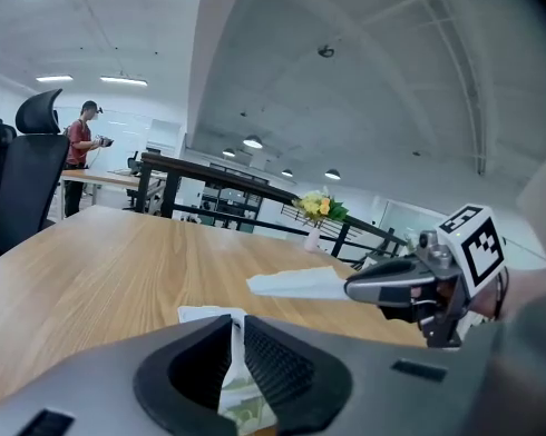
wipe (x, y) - (x=298, y=281)
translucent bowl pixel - Not found
